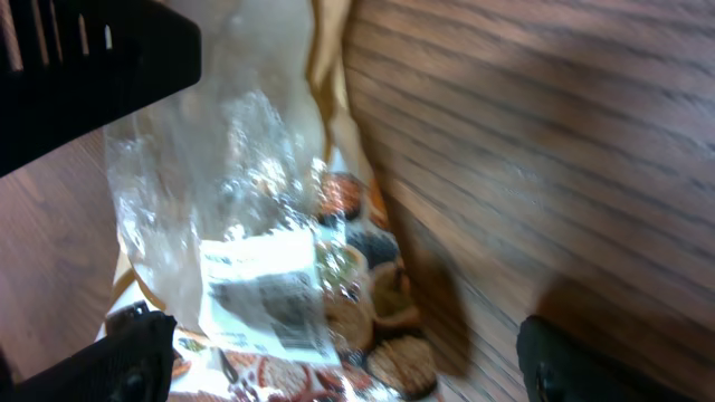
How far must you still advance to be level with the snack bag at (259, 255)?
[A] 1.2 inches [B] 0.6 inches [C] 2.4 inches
[B]
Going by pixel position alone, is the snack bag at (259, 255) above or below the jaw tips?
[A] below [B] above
[B]
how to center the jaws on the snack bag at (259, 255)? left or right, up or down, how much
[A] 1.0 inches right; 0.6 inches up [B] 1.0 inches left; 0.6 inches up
[B]
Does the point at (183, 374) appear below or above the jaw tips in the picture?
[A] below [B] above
[A]
